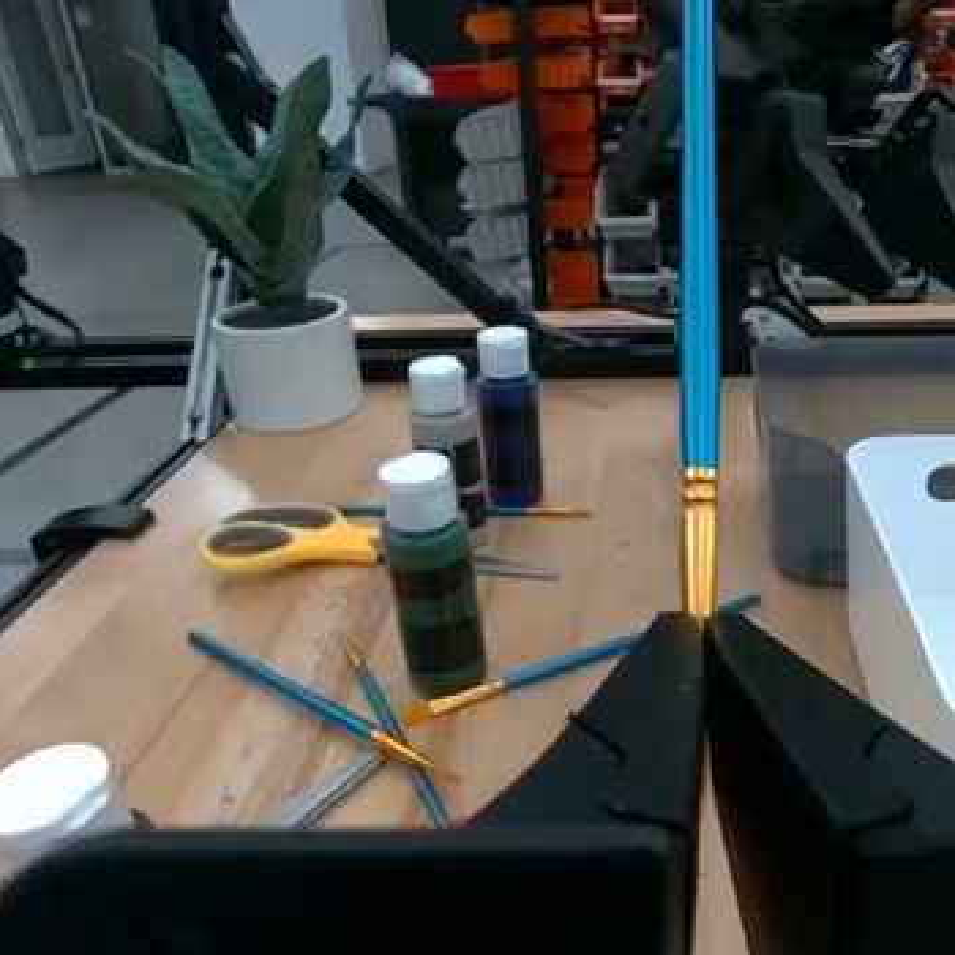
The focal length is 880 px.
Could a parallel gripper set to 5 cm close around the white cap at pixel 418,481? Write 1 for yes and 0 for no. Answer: 1
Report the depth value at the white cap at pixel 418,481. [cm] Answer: 32.3 cm
